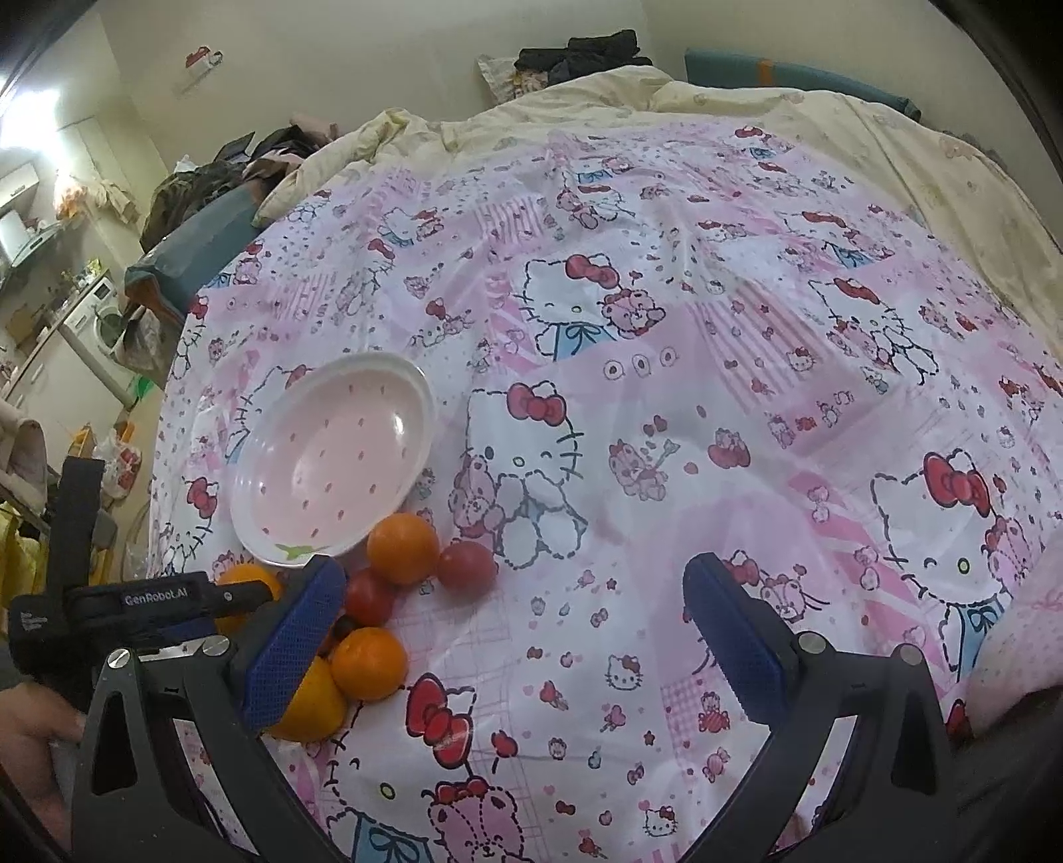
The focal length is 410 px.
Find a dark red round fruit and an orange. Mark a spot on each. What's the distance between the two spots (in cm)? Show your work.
Dark red round fruit: pixel (466, 567), depth ≈ 21.1 cm
Orange: pixel (367, 663), depth ≈ 18.1 cm
Offset in the image plane ≈ 7.0 cm
Depth offset = 21.1 − 18.1 = 3.0 cm
Straight-line distance = √(offset in the image plane² + depth offset²) = √(7.0² + 3.0²) = 7.6 cm
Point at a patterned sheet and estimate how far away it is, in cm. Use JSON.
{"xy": [677, 340], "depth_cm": 27.6}
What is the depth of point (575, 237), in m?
0.390
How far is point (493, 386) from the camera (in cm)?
29.7
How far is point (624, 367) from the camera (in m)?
0.281
